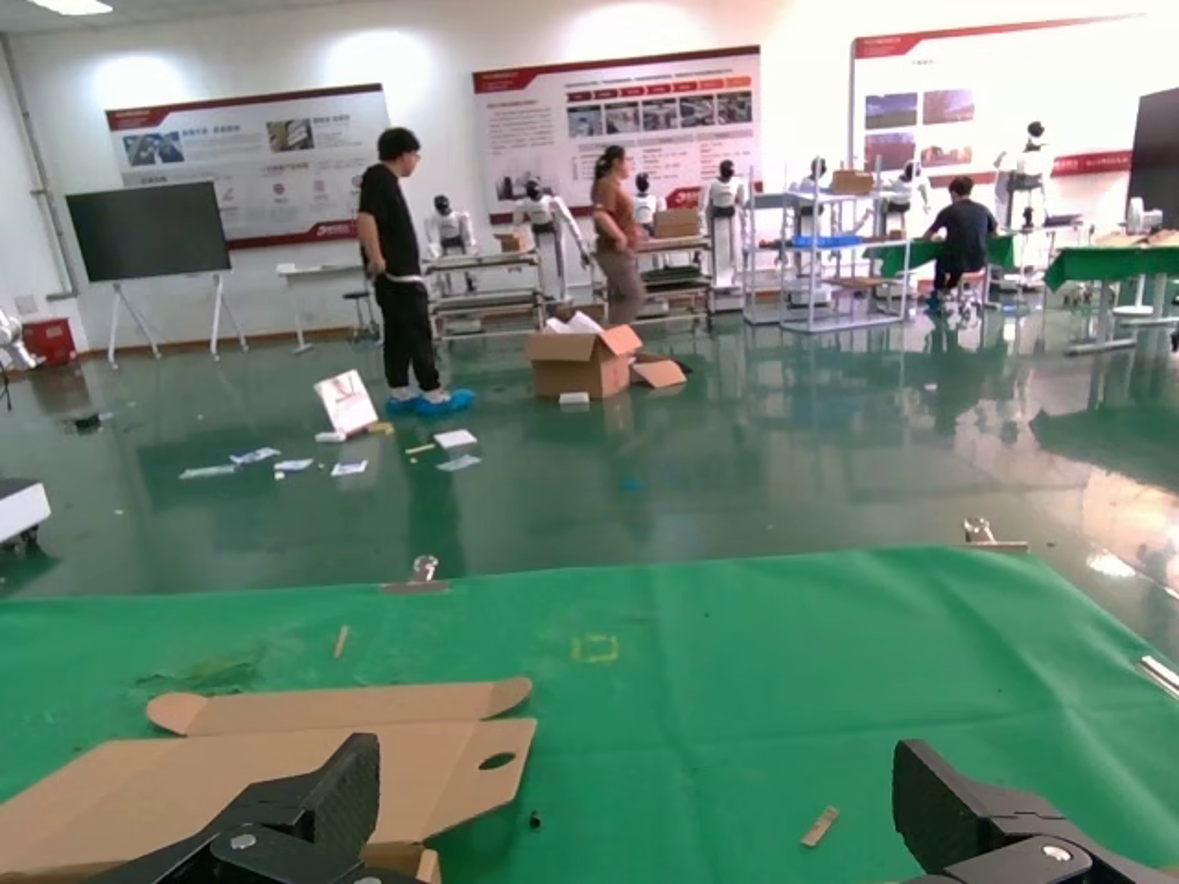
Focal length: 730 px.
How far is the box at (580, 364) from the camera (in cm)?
457.6
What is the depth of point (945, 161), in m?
6.753
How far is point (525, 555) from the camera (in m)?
2.666
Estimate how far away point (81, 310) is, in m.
6.957
